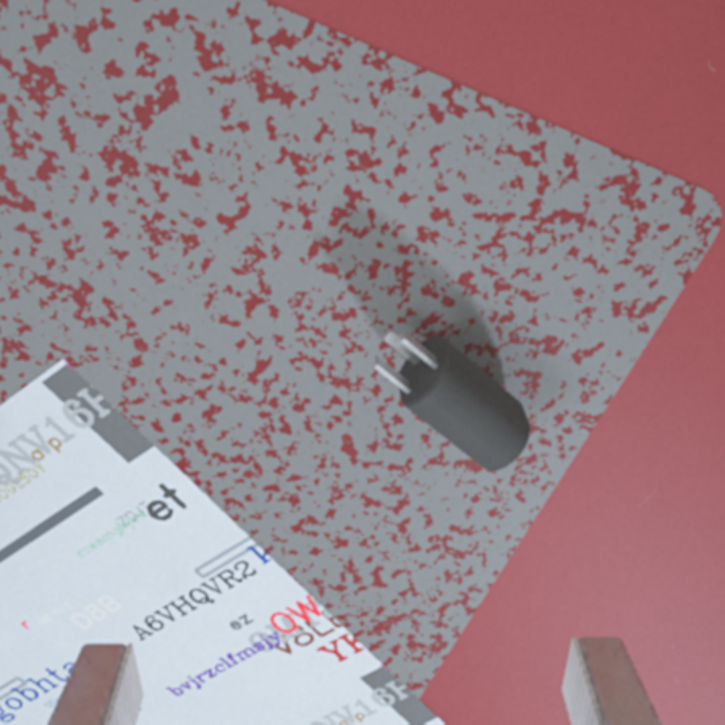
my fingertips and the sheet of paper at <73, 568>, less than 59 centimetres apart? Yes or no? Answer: Yes.
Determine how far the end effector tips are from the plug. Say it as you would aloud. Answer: Fourteen centimetres.
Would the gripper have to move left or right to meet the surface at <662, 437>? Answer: Right.
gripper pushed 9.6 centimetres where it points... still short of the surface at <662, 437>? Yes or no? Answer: Yes.
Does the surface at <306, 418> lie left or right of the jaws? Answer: Left.
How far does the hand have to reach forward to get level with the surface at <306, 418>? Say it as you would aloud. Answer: Sixteen centimetres.
